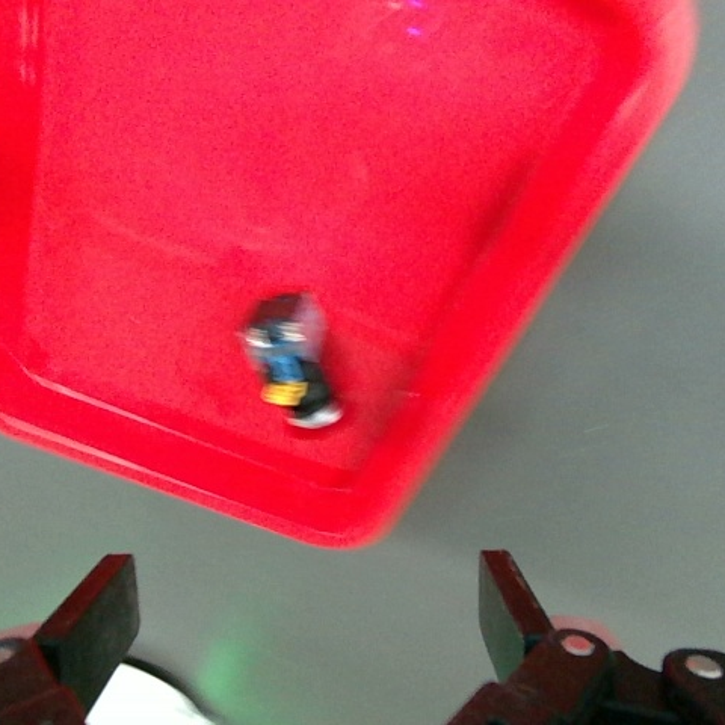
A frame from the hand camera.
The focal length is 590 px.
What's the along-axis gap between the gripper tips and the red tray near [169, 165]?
12.7 centimeters

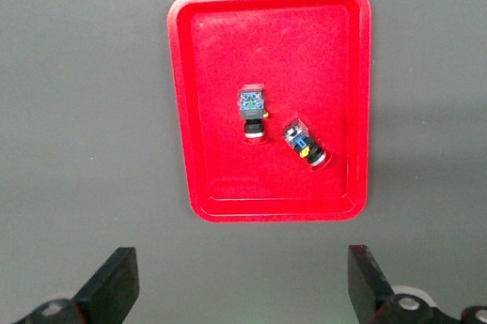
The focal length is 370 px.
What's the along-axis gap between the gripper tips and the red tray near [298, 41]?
35.5 centimeters

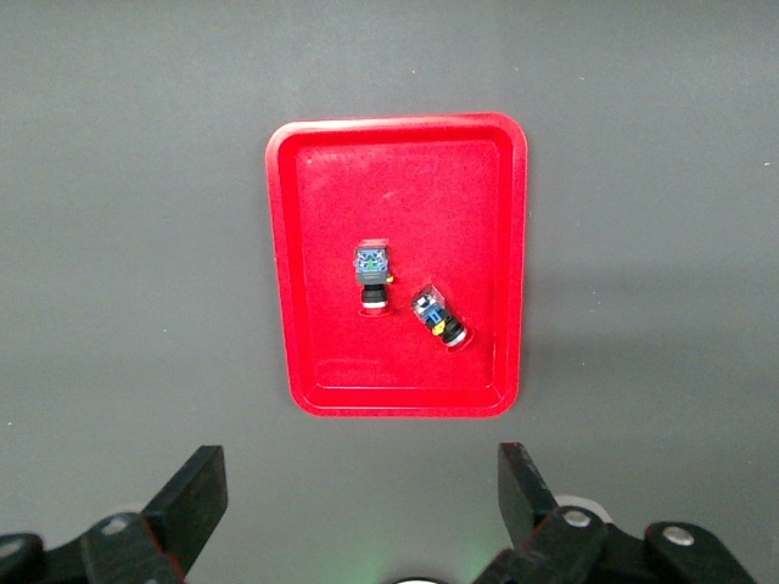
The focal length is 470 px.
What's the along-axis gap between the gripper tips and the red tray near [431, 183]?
35.6 centimeters

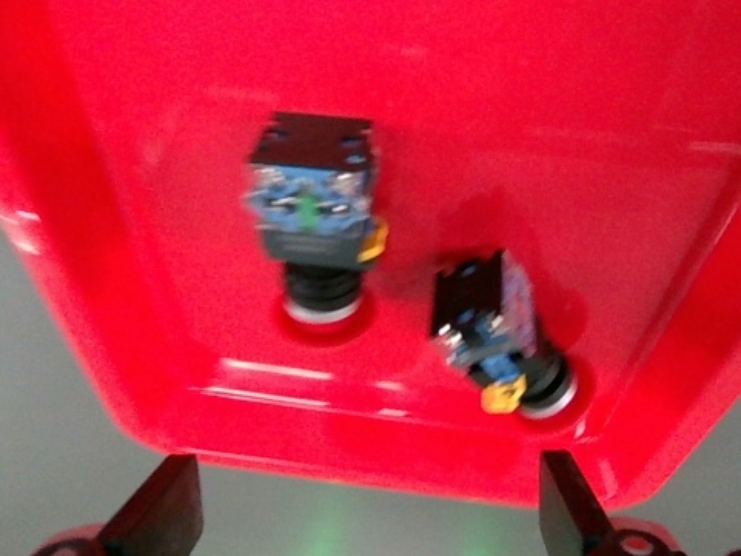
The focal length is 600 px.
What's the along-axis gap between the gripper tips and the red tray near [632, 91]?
1.8 centimeters

